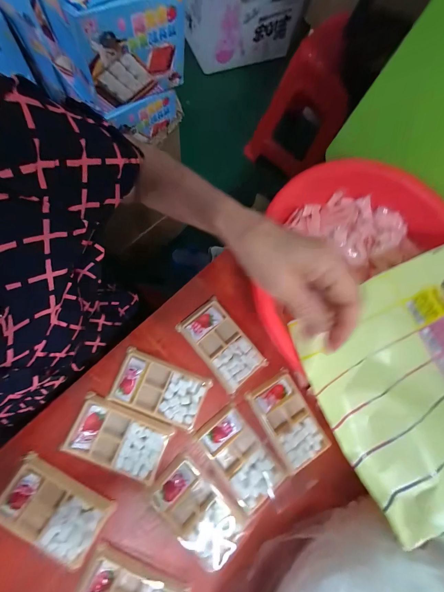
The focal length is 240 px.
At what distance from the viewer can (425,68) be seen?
0.36 m

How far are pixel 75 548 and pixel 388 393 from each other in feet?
1.41

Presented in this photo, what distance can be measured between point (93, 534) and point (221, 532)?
165 mm

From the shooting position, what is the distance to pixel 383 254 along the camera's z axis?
0.36 m

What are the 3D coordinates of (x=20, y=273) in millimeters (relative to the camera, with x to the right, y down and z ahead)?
(-176, -19, 205)

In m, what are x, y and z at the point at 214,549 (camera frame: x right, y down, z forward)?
(-0.010, 0.340, 0.315)

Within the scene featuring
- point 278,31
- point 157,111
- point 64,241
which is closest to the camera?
point 64,241

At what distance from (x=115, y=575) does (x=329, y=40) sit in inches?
50.25

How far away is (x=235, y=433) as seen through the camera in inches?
13.76

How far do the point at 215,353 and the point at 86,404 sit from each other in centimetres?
19.5

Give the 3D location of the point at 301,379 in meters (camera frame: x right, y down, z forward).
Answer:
(0.130, 0.136, 0.383)

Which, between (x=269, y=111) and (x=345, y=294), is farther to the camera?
(x=269, y=111)

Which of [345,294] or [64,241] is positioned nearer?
[345,294]

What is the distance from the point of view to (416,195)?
12.72 inches

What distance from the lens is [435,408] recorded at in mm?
273

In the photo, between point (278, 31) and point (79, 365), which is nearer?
point (79, 365)

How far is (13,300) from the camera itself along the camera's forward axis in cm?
20.6

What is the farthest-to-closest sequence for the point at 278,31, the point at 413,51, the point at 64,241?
the point at 278,31, the point at 413,51, the point at 64,241

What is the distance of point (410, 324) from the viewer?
30.1 cm

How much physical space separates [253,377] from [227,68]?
1.44 metres

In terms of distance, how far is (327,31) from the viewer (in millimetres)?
679

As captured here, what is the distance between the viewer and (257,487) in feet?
1.12
